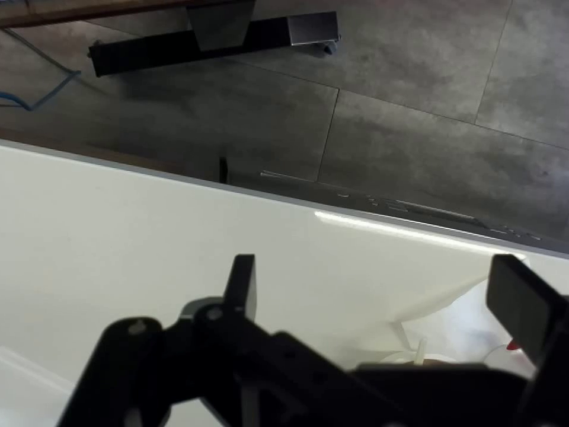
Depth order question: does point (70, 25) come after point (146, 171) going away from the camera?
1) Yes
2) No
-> 1
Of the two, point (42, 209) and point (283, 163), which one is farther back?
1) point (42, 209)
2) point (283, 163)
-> 2
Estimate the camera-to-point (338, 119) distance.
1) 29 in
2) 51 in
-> 2
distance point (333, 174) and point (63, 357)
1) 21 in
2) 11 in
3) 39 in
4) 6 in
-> 3
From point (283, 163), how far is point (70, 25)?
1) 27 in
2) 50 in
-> 1
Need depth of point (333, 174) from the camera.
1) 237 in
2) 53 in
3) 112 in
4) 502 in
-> 2
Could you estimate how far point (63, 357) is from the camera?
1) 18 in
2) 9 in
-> 1
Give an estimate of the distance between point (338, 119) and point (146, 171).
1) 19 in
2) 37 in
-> 2
